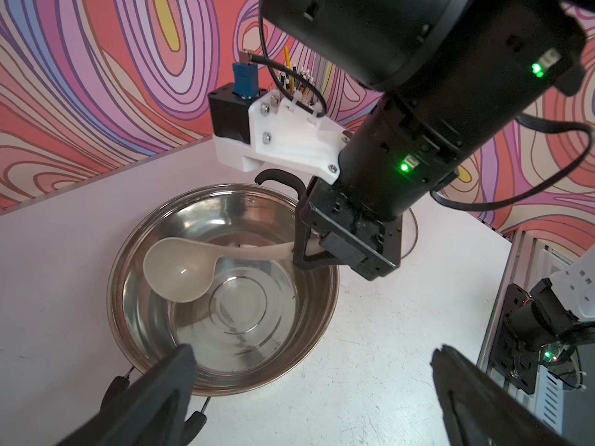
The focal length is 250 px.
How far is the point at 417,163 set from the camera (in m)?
0.128

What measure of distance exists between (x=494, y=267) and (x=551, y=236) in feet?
0.696

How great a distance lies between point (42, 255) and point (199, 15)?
1.588 feet

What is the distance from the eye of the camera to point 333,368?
36.3 centimetres

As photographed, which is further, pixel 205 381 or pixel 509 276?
pixel 509 276

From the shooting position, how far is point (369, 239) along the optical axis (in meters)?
0.147

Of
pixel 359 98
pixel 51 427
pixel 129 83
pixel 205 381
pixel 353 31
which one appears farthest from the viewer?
pixel 359 98

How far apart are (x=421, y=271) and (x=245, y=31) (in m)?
0.644

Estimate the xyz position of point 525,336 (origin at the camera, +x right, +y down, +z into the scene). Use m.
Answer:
(0.387, 0.180, 0.398)

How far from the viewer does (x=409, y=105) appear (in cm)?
11.9

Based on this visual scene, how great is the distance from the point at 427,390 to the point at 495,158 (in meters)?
0.534

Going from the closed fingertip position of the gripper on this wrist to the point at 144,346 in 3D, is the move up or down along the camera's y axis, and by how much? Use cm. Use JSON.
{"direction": "down", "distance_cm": 6.8}

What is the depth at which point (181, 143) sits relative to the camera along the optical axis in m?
0.634

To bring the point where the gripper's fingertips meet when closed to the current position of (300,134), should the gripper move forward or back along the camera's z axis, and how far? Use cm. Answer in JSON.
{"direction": "forward", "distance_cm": 6.6}

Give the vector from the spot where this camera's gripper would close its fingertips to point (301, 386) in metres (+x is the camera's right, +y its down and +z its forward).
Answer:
(0.000, 0.160, 0.249)

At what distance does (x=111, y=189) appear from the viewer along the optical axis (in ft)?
1.630

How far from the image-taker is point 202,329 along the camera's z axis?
37.4cm

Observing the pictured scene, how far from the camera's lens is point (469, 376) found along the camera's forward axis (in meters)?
0.073

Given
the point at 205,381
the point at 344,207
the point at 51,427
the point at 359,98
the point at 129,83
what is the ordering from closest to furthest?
the point at 344,207, the point at 205,381, the point at 51,427, the point at 129,83, the point at 359,98

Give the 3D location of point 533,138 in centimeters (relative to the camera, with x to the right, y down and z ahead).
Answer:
(52.5, -17.6, 51.7)

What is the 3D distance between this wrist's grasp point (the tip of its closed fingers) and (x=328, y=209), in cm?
7.4

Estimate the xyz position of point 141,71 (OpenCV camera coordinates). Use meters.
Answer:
(-0.294, -0.270, 0.491)

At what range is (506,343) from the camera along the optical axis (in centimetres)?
41.2

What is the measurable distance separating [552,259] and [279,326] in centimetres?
66.8

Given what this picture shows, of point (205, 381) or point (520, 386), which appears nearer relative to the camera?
point (205, 381)

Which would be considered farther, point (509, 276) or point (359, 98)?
point (359, 98)

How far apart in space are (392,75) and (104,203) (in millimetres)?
541
